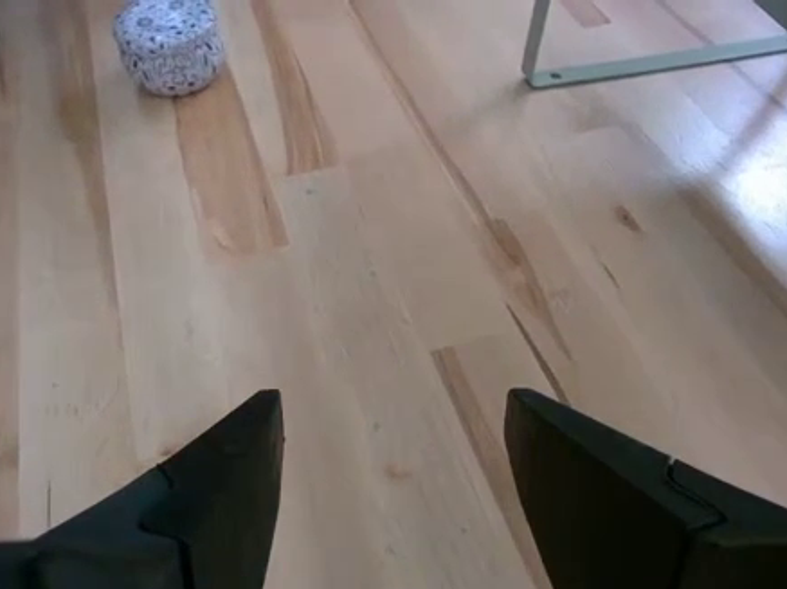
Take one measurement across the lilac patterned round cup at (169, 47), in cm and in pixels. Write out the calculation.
Physical size ≈ 5.9 cm
Edge pixels: (119, 47), (222, 47)
Apparent size = 222 - 119 = 103 px
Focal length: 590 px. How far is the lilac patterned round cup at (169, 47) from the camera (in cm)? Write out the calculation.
Depth = focal length * physical size / apparent size = 590 * 5.9 / 103 = 33.8 cm
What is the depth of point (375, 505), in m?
0.224
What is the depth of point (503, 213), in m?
0.307
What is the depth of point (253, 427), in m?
0.086
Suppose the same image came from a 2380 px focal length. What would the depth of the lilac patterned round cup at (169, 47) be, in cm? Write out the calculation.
Depth = focal length * physical size / apparent size = 2380 * 5.9 / 103 = 136.3 cm
